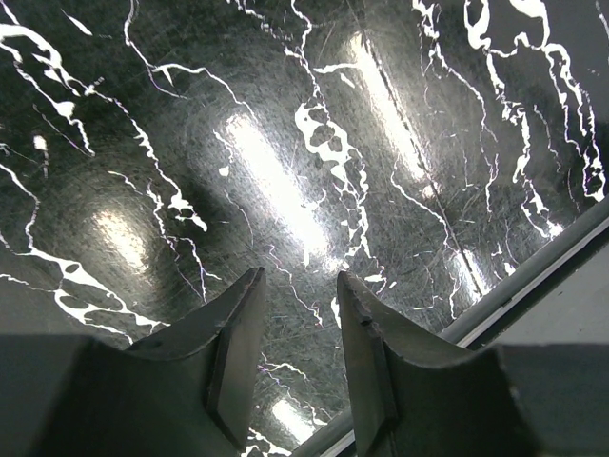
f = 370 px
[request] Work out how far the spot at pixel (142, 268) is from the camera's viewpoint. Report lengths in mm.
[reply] 210
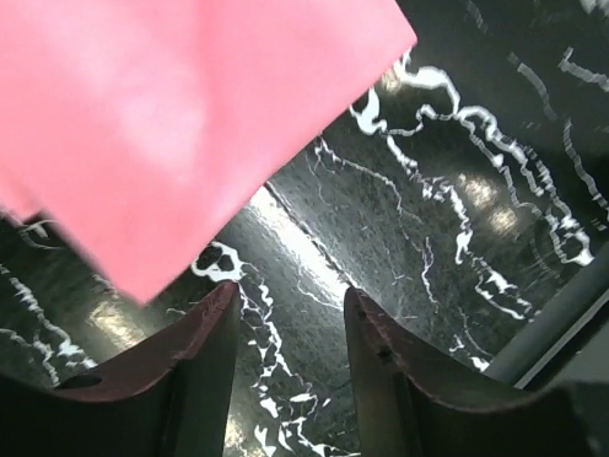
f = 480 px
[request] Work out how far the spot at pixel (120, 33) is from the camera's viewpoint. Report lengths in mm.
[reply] 242
